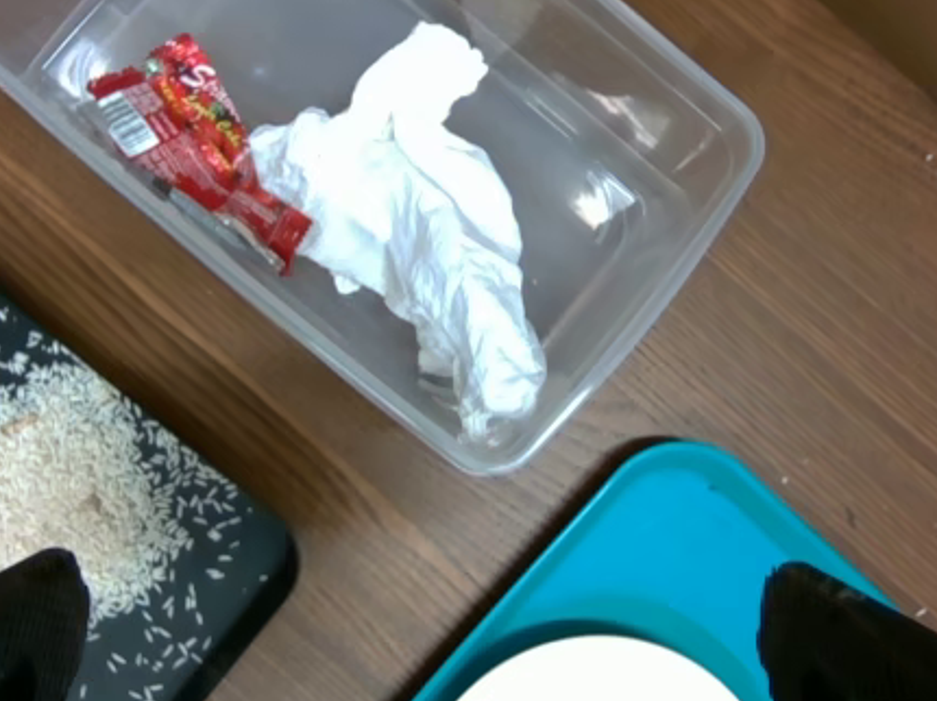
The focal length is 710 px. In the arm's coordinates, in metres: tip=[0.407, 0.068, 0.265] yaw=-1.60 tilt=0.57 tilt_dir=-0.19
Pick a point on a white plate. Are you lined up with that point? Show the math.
White plate: at (587, 682)
Going straight down, the gripper lands at: (371, 462)
Offset right in the picture ≈ 0.111 m
Offset up in the picture ≈ -0.111 m
Picture right, in the arm's axes = (cos(yaw), sin(yaw)) = (cos(-1.60), sin(-1.60)) = (-0.029, -1.000)
Picture up, in the arm's axes = (-sin(yaw), cos(yaw)) = (1.000, -0.029)
Move = offset right × picture right + offset up × picture up = 0.111 × (-0.029, -1.000) + (-0.111) × (1.000, -0.029) = (-0.114, -0.108) m
New position = tip + move = (0.407, 0.068) + (-0.114, -0.108) = (0.293, -0.040) m
Length of the move = √((-0.114)² + (-0.108)²) = 0.157 m
Lined up (within 0.02 m)? 0.157 ≥ 0.02, so no
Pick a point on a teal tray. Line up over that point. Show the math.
Teal tray: at (654, 569)
Going straight down, the gripper lands at: (371, 462)
Offset right in the picture ≈ 0.149 m
Offset up in the picture ≈ -0.056 m
Picture right, in the arm's axes = (cos(yaw), sin(yaw)) = (cos(-1.60), sin(-1.60)) = (-0.029, -1.000)
Picture up, in the arm's axes = (-sin(yaw), cos(yaw)) = (1.000, -0.029)
Move = offset right × picture right + offset up × picture up = 0.149 × (-0.029, -1.000) + (-0.056) × (1.000, -0.029) = (-0.060, -0.147) m
New position = tip + move = (0.407, 0.068) + (-0.060, -0.147) = (0.347, -0.079) m
Length of the move = √((-0.060)² + (-0.147)²) = 0.159 m
Lined up before the move (within 0.02 m)? 0.159 ≥ 0.02, so no
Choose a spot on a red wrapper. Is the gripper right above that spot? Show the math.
Red wrapper: at (166, 107)
Going straight down, the gripper lands at: (371, 462)
Offset right in the picture ≈ -0.105 m
Offset up in the picture ≈ 0.174 m
Picture right, in the arm's axes = (cos(yaw), sin(yaw)) = (cos(-1.60), sin(-1.60)) = (-0.029, -1.000)
Picture up, in the arm's axes = (-sin(yaw), cos(yaw)) = (1.000, -0.029)
Move = offset right × picture right + offset up × picture up = -0.105 × (-0.029, -1.000) + 0.174 × (1.000, -0.029) = (0.177, 0.100) m
New position = tip + move = (0.407, 0.068) + (0.177, 0.100) = (0.584, 0.168) m
Length of the move = √(0.177² + 0.100²) = 0.203 m
Lined up (within 0.02 m)? 0.203 ≥ 0.02, so no
